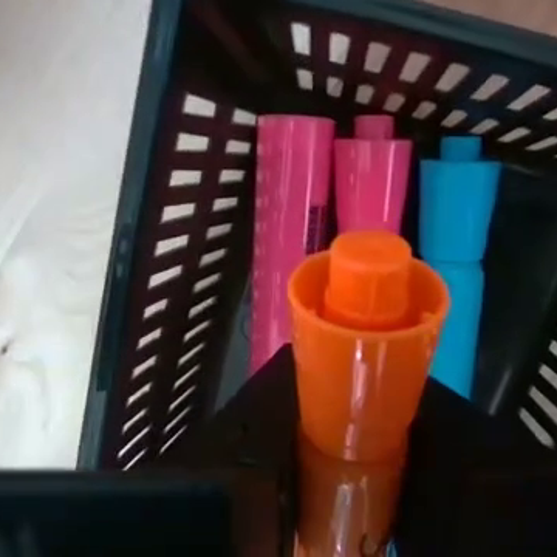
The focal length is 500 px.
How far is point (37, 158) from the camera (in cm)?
14.4
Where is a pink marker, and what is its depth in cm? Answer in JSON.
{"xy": [372, 155], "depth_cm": 10.6}
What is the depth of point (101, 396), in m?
0.101
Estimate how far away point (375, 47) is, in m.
0.094
